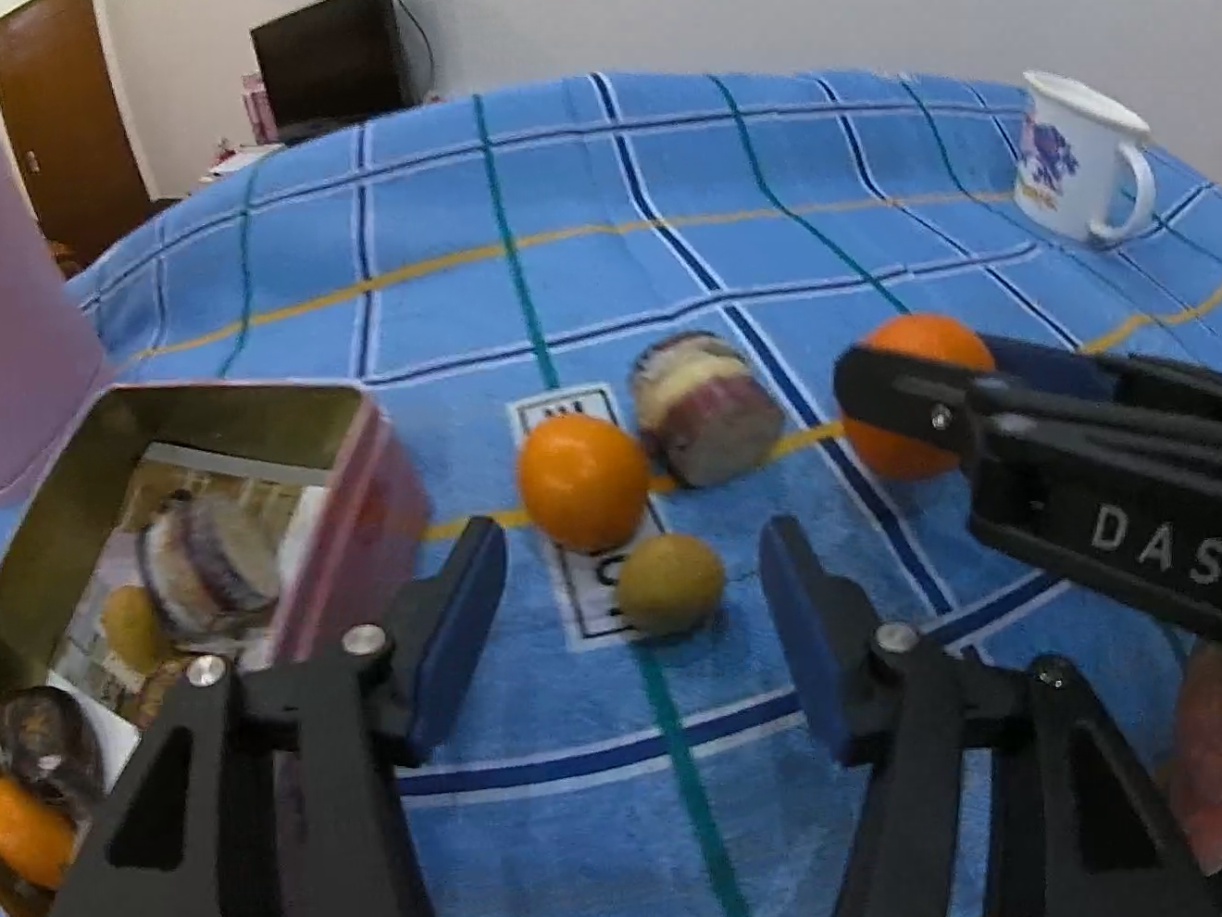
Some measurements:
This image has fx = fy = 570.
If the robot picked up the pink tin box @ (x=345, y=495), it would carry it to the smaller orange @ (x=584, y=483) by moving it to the right in the frame.
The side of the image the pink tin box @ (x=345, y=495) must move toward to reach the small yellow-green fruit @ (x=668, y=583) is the right.
